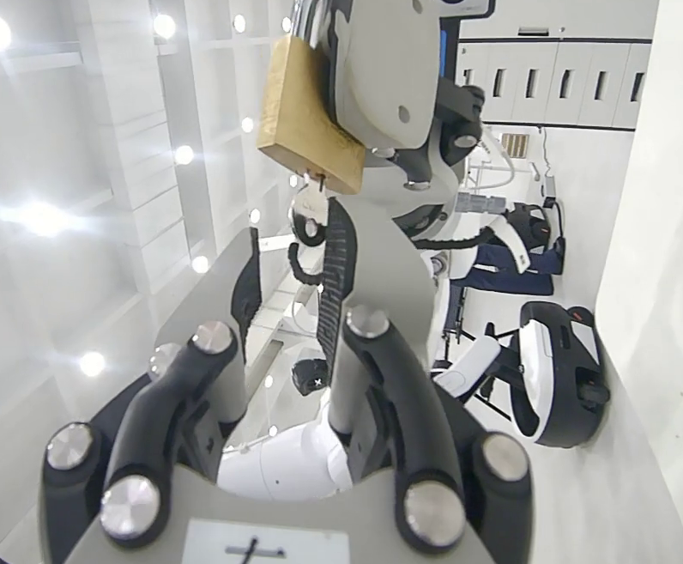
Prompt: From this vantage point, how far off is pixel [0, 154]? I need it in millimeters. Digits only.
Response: 3177

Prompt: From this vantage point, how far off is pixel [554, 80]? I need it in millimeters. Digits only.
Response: 1671

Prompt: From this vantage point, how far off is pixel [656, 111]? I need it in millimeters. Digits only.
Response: 403

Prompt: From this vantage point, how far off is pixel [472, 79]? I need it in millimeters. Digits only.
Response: 1626

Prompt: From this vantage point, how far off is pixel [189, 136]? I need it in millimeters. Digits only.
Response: 4821

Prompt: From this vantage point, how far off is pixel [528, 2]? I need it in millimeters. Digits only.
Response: 1537

